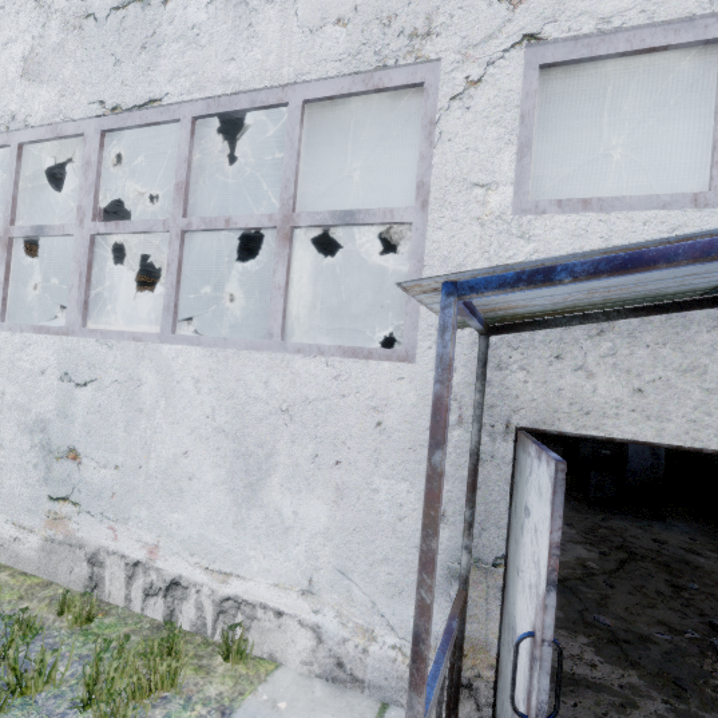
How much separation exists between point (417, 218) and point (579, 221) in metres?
1.22

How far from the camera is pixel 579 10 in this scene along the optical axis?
3.10m

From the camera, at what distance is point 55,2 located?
212 inches

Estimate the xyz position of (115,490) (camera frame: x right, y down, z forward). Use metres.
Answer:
(-2.52, 1.37, 4.58)

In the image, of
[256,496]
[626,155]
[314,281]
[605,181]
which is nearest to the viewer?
[256,496]

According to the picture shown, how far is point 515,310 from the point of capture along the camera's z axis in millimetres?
2650

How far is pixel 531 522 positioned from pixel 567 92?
665cm

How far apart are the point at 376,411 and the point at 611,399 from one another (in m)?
1.74

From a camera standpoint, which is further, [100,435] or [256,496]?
[100,435]

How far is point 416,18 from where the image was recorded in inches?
141

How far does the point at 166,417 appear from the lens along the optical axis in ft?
14.3

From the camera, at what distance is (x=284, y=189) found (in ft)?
13.2

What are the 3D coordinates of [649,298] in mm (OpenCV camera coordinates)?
(1804, -371, 2568)

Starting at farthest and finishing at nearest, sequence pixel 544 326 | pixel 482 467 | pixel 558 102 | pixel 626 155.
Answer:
1. pixel 626 155
2. pixel 558 102
3. pixel 482 467
4. pixel 544 326

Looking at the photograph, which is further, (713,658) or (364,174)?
(364,174)

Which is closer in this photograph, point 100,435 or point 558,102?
point 100,435

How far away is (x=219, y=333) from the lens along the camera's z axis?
40.5ft

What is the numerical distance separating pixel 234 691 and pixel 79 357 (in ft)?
12.1

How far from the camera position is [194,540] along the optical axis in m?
4.15

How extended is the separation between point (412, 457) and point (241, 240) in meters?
14.6

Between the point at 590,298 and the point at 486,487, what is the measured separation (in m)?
1.55

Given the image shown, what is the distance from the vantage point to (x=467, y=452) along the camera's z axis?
3.23 m

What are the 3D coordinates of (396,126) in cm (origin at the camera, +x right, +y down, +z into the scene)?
(69, -416, 768)
